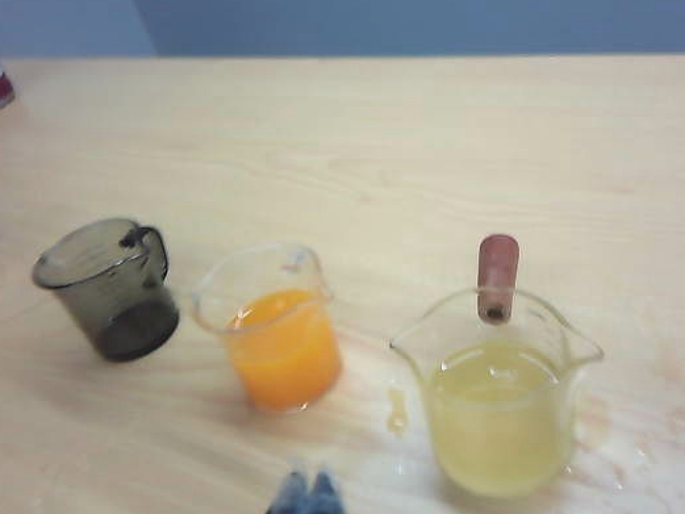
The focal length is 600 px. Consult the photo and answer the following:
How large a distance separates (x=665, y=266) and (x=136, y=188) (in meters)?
0.407

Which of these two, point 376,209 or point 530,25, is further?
point 530,25

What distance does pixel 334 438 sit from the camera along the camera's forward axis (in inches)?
10.60

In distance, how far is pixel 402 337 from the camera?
307 mm

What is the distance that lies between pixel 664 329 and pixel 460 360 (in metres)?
0.094

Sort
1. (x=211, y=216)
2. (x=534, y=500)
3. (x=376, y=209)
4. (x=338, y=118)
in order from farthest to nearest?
(x=338, y=118) > (x=211, y=216) > (x=376, y=209) > (x=534, y=500)

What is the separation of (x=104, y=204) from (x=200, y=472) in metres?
0.301

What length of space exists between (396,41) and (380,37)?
0.042 metres

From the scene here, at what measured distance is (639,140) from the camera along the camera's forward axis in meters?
0.394

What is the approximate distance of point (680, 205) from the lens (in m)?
0.334

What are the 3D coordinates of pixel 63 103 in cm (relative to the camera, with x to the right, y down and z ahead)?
(-33.7, -18.7, 74.2)

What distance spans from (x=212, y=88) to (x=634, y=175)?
458 millimetres

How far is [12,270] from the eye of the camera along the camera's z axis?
45.7cm

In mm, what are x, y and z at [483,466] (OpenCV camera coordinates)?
(56, 83, 238)

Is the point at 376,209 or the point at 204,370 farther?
the point at 376,209

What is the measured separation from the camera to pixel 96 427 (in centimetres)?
31.0

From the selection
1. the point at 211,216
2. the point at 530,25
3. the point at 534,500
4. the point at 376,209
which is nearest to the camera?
the point at 534,500

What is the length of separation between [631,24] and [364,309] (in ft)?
3.697

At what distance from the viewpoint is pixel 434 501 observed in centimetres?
23.5

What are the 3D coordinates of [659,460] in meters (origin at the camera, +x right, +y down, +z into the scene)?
(0.121, 0.078, 0.225)

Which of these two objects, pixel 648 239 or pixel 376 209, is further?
pixel 376 209

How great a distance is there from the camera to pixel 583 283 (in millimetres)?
306

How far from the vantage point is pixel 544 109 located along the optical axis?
0.456 m
